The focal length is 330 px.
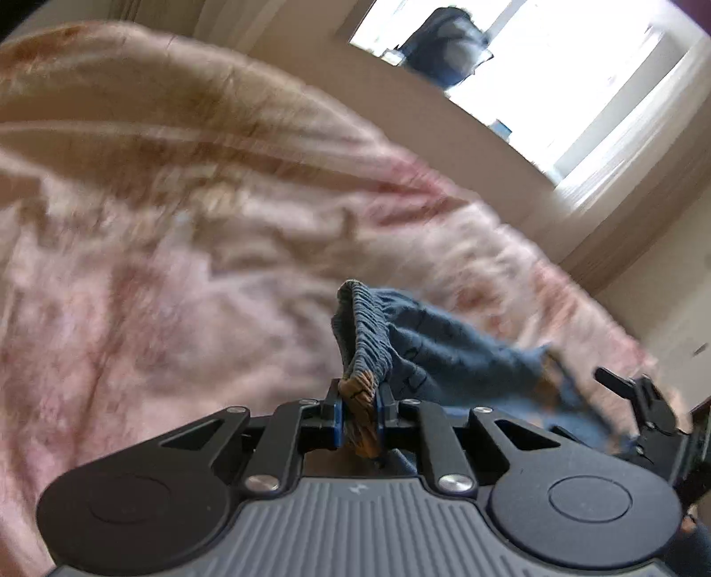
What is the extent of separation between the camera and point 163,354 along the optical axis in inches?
6.14

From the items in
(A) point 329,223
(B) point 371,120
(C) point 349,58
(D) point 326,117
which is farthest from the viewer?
(B) point 371,120

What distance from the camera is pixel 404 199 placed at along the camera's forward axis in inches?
13.27

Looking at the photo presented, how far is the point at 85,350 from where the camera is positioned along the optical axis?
0.128m

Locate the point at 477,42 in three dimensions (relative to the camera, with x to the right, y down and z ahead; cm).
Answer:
(55.3, -123.6, 111.5)

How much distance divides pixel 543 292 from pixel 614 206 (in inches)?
55.34

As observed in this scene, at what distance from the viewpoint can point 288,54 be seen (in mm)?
1199

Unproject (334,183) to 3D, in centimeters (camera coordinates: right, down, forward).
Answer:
(-2.4, -11.4, 29.9)

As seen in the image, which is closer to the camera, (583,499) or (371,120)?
(583,499)

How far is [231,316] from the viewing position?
19.2 centimetres

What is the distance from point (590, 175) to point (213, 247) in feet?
5.766

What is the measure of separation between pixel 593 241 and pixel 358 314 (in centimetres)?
178.6

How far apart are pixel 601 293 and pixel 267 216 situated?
1.962 metres

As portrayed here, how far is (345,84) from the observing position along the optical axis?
128.8 cm

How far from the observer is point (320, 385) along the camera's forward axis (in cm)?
19.8

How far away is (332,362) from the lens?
21.4 centimetres

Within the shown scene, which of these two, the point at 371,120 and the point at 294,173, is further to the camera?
the point at 371,120
